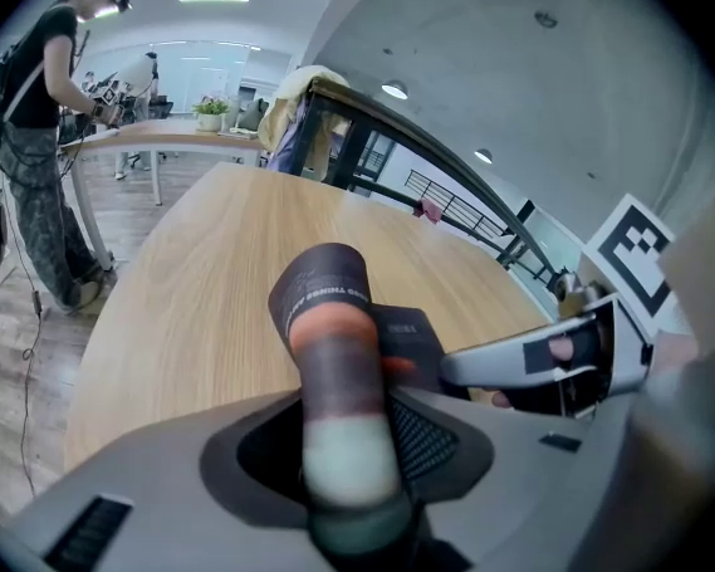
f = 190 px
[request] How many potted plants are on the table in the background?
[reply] Just one.
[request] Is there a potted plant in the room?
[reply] Yes, a potted plant sits on a table in the background.
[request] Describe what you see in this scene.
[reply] A wooden table fills the middle of the view, with a dark rounded object with an orange band held close to the camera. A person in a black top and patterned trousers stands at another table on the left, and there is a black railing on the right. The room is bright, with a grey ceiling and round lights.
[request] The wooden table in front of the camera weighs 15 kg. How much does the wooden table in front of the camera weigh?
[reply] 15 kg.
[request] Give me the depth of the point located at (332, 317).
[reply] 96 mm
